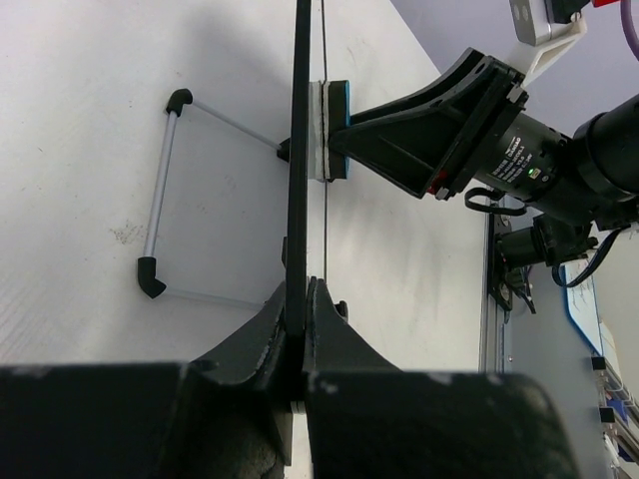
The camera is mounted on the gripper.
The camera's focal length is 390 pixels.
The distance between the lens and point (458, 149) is 11 inches.
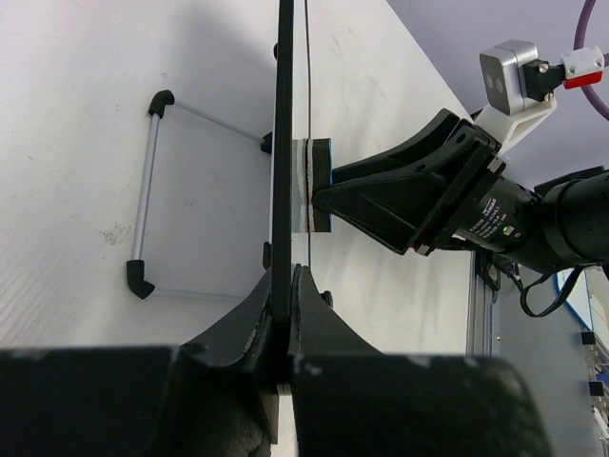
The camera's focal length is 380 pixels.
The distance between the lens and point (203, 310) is 11 inches.
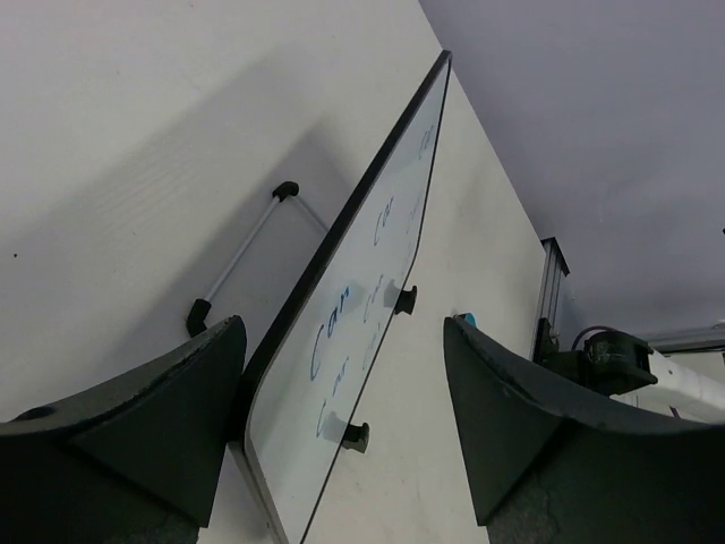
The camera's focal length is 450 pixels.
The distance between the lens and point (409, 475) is 16 inches.
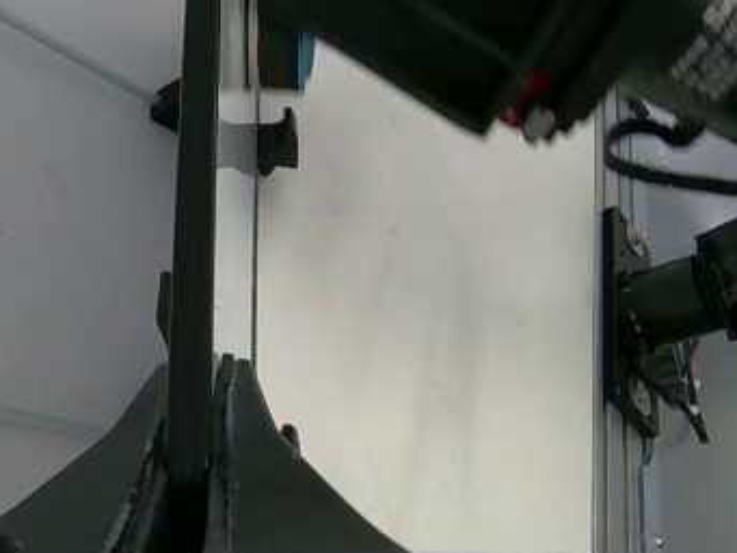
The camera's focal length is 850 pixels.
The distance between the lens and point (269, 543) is 3 inches.
